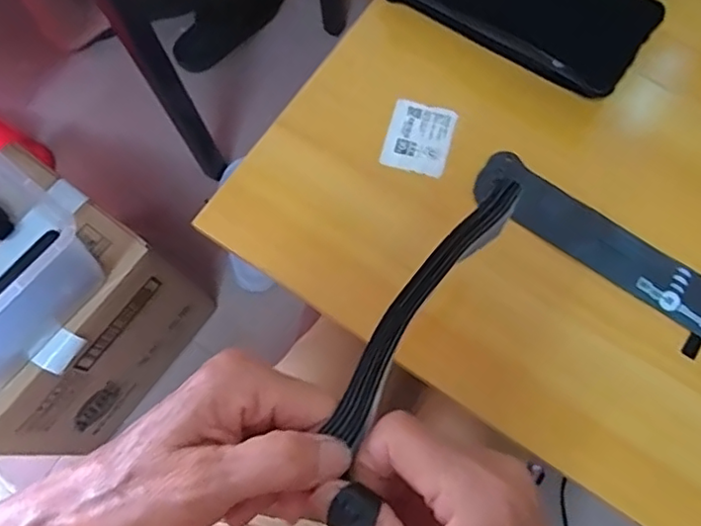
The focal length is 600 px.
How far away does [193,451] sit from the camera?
0.659 feet

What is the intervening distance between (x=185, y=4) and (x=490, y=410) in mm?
1000

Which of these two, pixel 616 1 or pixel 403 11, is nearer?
pixel 616 1

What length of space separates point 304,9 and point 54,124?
50.7 centimetres

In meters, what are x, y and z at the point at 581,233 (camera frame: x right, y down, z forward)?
(0.172, -0.022, 0.435)

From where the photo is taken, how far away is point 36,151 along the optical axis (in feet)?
3.59

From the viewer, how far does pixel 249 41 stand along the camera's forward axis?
113.6cm

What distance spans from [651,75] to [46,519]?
509mm

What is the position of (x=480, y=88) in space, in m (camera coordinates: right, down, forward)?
(0.109, -0.146, 0.495)

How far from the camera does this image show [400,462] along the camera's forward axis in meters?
0.21

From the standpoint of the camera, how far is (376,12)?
0.50 m

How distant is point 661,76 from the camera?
483mm

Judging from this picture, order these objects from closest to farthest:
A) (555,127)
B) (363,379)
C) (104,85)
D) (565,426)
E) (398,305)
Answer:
(363,379), (398,305), (565,426), (555,127), (104,85)

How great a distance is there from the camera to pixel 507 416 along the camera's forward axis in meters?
0.39

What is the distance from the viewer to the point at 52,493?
217 millimetres

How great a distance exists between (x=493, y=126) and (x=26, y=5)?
3.079ft

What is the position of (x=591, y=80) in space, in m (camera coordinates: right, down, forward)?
(0.187, -0.142, 0.455)

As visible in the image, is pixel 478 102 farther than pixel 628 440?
Yes

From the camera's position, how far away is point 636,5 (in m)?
0.44

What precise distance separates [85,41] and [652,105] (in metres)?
1.01

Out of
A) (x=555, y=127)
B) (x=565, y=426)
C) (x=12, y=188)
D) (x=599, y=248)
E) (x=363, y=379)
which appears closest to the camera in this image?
(x=363, y=379)

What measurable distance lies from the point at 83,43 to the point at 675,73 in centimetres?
102.4

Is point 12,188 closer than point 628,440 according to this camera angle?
No
